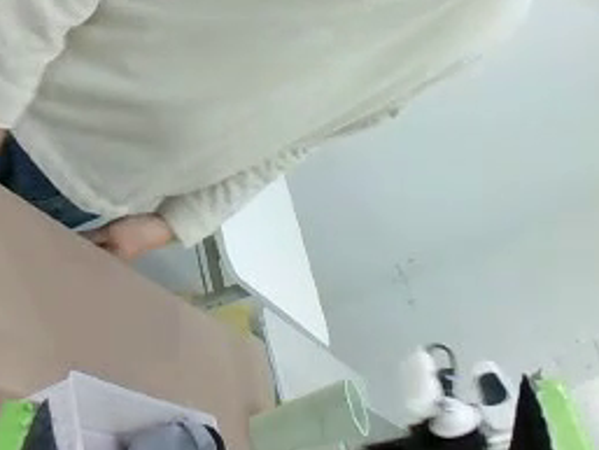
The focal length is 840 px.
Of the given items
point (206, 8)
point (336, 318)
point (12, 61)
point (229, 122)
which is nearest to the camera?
point (12, 61)

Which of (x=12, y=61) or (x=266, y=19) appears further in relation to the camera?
(x=266, y=19)

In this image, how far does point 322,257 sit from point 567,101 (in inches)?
44.49

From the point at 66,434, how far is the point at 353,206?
8.430ft

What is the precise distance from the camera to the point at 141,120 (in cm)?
84.9

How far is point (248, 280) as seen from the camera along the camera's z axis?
4.952 feet

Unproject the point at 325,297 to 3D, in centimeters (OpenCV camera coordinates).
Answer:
(10.5, 29.1, 337.2)

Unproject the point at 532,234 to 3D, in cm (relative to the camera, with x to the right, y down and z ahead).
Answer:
(93.3, 4.3, 328.7)

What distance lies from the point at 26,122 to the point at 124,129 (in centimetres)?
10.5

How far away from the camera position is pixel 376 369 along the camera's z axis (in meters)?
3.234

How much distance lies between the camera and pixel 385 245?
10.986 feet

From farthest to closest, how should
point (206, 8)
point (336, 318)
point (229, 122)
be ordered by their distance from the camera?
point (336, 318)
point (229, 122)
point (206, 8)

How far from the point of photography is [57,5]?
690 mm

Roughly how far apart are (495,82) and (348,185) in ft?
2.145

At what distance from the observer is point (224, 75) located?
821mm

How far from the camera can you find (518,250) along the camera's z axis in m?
3.273

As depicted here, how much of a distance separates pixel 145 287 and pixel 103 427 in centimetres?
28.8

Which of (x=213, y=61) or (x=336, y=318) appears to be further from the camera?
(x=336, y=318)

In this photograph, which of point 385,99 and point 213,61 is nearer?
point 213,61

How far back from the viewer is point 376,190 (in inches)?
122.62

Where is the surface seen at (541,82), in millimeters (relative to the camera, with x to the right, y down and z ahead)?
(849, -486, 2829)

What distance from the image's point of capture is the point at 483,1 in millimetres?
842

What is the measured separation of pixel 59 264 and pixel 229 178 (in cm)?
24.2
